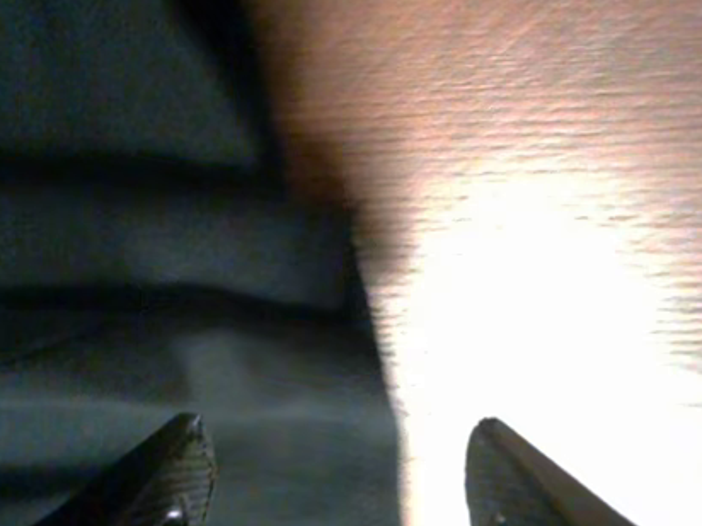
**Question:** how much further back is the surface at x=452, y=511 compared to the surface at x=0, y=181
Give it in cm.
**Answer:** 5.0 centimetres

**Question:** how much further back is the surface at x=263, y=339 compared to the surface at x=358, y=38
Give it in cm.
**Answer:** 2.3 centimetres

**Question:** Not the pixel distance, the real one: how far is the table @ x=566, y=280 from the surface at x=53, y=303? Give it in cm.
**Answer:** 10.9 centimetres

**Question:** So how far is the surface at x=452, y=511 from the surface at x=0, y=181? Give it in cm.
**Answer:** 13.3 centimetres

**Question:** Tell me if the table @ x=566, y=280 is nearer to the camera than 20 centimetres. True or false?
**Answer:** true

